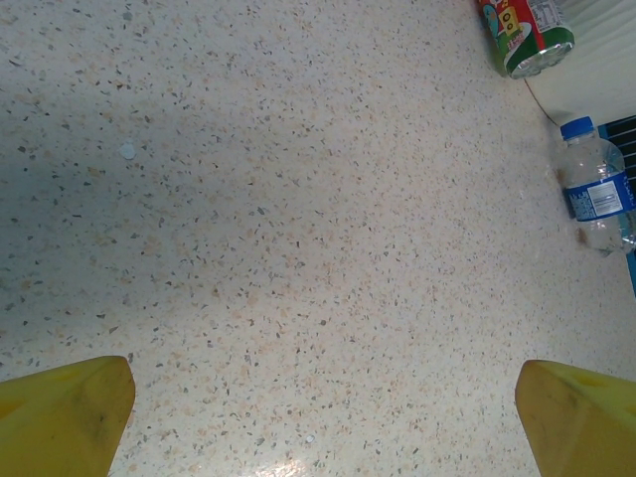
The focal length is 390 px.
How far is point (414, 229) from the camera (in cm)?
28.9
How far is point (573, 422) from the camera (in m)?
0.07
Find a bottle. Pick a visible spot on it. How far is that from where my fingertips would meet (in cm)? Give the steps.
Where the fingertips would meet: pixel (323, 380), depth ≈ 9.3 cm
Bottle: pixel (592, 174), depth ≈ 42.2 cm
Forward = object depth - fingertip depth = 42.2 - 9.3 = 32.9 cm
Right of the fingertips ≈ 30.2 cm
Down from the fingertips ≈ -10.4 cm
Distance = sqrt(forward^2 + right^2 + down^2) = sqrt(32.9^2 + 30.2^2 + (-10.4)^2) = 45.9 cm
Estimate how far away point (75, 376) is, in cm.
7.8
